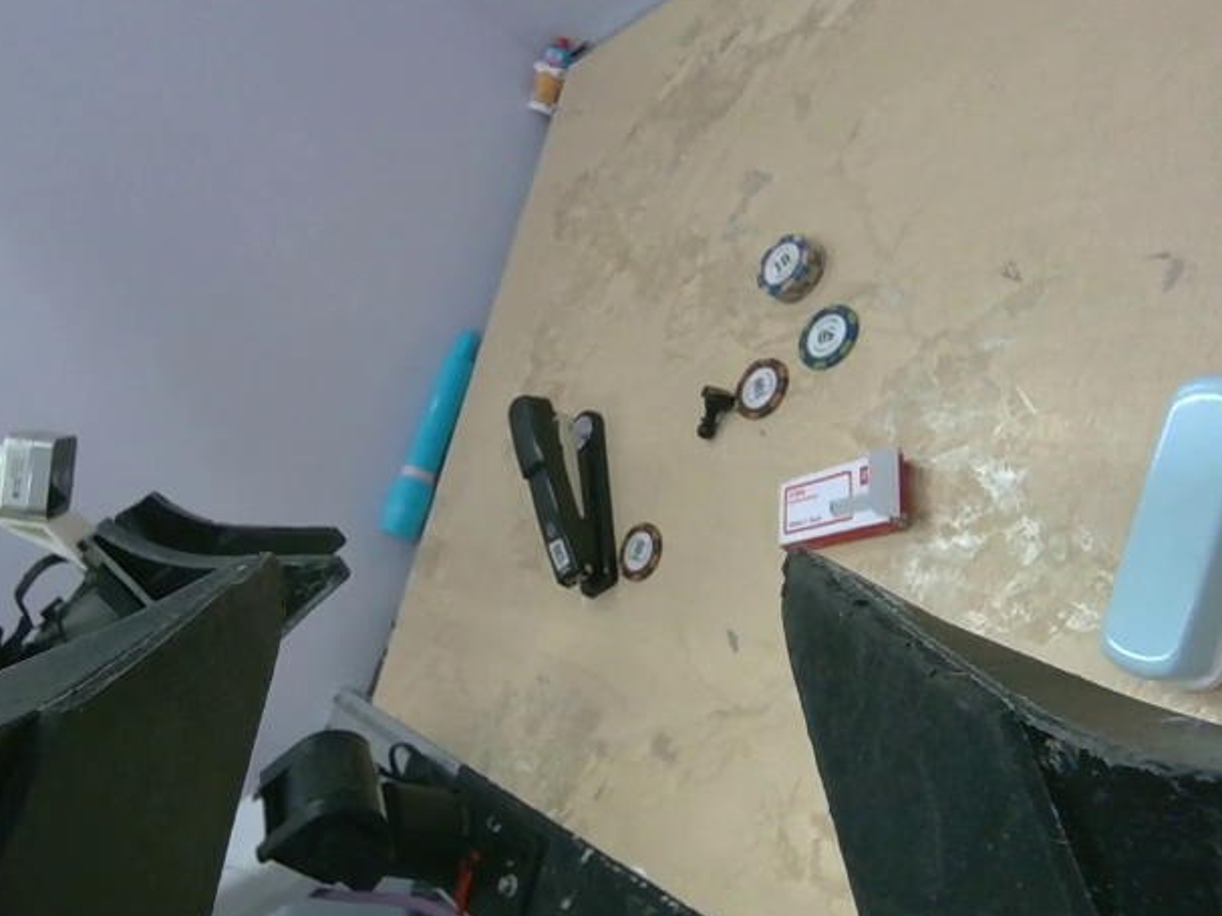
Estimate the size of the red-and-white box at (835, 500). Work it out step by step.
Actual size ≈ 7.0 cm
Edge pixels: (779, 512), (906, 486)
Apparent size = sqrt((906 - 779)^2 + (512 - 486)^2) = 130 px
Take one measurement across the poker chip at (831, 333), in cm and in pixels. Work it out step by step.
Actual size ≈ 3.9 cm
Edge pixels: (804, 361), (854, 312)
Apparent size = sqrt((854 - 804)^2 + (361 - 312)^2) = 70 px
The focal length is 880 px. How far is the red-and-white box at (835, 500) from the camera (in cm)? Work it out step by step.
Distance from the camera = focal length * actual size / apparent size = 880 * 7.0 / 130 = 47.4 cm
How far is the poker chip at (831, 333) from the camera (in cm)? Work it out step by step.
Distance from the camera = focal length * actual size / apparent size = 880 * 3.9 / 70 = 49.0 cm
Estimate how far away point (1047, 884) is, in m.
0.078
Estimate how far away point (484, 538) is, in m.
0.764
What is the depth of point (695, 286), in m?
0.630
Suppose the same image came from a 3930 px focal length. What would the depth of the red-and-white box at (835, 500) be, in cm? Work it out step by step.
Distance from the camera = focal length * actual size / apparent size = 3930 * 7.0 / 130 = 211.6 cm
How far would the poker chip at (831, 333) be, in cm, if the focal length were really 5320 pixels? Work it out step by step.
Distance from the camera = focal length * actual size / apparent size = 5320 * 3.9 / 70 = 296.4 cm
